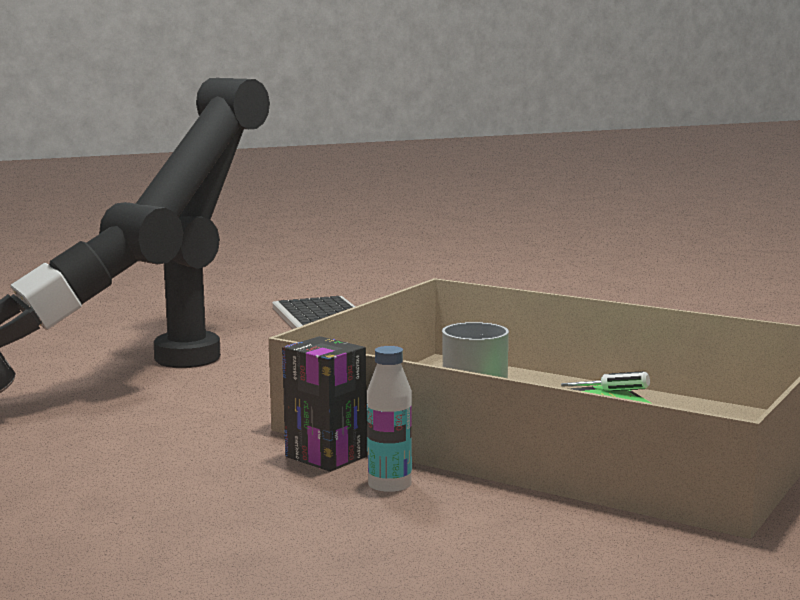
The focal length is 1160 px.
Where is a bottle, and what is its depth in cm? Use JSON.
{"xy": [389, 423], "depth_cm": 124.9}
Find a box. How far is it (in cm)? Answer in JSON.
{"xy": [325, 402], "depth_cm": 130.7}
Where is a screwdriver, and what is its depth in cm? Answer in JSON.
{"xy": [617, 381], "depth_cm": 148.7}
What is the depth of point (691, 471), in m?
1.166
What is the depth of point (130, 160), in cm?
433.8
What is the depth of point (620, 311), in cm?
160.2
